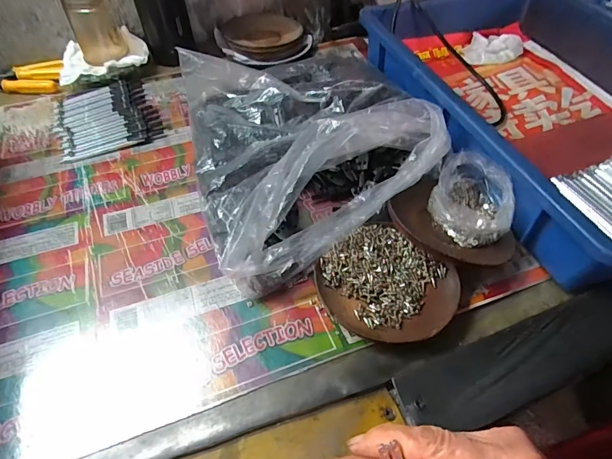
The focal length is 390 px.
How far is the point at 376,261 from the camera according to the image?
333mm

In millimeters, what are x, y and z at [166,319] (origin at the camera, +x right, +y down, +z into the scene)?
(-114, 73, 320)

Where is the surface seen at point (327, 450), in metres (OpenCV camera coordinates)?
(0.014, 0.145, 0.257)

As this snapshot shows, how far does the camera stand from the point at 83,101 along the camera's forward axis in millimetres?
504

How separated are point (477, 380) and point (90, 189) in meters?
0.402

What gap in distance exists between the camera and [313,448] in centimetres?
25.8

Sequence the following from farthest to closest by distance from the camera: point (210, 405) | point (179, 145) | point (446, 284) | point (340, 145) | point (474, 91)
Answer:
point (474, 91)
point (179, 145)
point (340, 145)
point (446, 284)
point (210, 405)

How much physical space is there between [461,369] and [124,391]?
0.804 ft

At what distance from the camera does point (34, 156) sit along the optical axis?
44.3 cm

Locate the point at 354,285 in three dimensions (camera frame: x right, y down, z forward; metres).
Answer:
(0.040, 0.047, 0.327)

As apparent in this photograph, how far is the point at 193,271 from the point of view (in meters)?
0.350

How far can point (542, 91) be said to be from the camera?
0.519 meters

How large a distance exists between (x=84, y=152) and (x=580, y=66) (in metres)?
0.668

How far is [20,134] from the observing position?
468 mm

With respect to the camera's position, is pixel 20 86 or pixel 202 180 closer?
pixel 202 180

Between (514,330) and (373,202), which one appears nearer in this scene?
(514,330)

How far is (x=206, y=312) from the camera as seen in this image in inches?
12.72

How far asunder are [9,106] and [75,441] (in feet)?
1.466

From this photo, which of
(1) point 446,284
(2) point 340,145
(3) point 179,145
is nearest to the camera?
(1) point 446,284

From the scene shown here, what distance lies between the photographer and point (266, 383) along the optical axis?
0.284 meters

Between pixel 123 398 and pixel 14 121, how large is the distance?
39.8 cm

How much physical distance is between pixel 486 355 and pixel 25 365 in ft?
1.132

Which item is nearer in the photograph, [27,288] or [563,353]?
[563,353]
